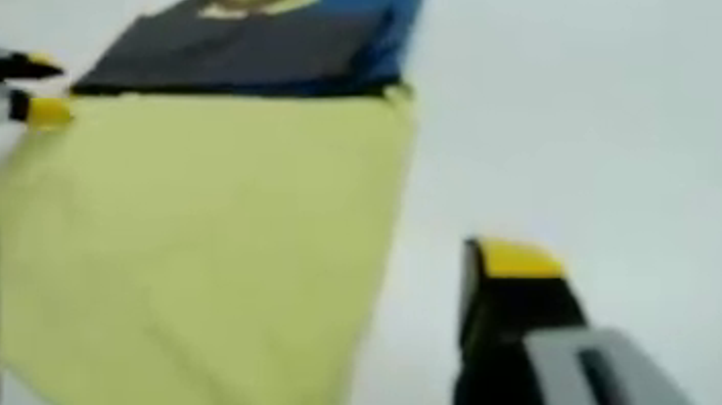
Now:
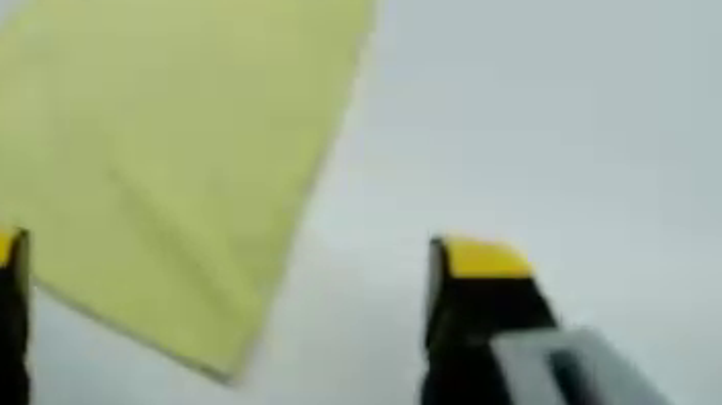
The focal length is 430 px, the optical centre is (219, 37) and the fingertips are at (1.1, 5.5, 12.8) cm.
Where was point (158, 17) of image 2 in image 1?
[187, 140]
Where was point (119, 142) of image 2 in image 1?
[156, 286]
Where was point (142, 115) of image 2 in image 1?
[179, 257]
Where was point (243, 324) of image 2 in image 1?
out of view
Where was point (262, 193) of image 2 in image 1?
[313, 348]
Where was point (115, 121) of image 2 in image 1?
[150, 263]
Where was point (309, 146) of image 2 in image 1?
[358, 291]
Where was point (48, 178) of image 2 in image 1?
[80, 320]
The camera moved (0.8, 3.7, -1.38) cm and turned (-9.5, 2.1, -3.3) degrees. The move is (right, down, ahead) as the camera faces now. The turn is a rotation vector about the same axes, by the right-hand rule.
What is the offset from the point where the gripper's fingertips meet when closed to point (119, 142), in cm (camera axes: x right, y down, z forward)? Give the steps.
Match in image 1: (156, 286)
Lens distortion: too large to triangulate
Depth by eye ≈ 23.2 cm
Right of the camera ≈ -5.6 cm
Down from the camera ≈ 5.9 cm
From the fingertips = (right, down, depth) − fingertips = (-5.6, 5.9, 23.2) − (1.1, 5.5, 12.8) = (-6.7, 0.4, 10.4) cm
Would closing now pinch that exact spot? no
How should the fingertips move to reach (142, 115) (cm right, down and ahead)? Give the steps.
Match in image 1: (179, 257)
Lens distortion: too large to triangulate
Depth by eye ≈ 24.3 cm
Right of the camera ≈ -4.5 cm
Down from the camera ≈ 4.5 cm
From the fingertips = (right, down, depth) − fingertips = (-4.5, 4.5, 24.3) − (1.1, 5.5, 12.8) = (-5.6, -1.0, 11.5) cm
Would closing now pinch that exact spot? no
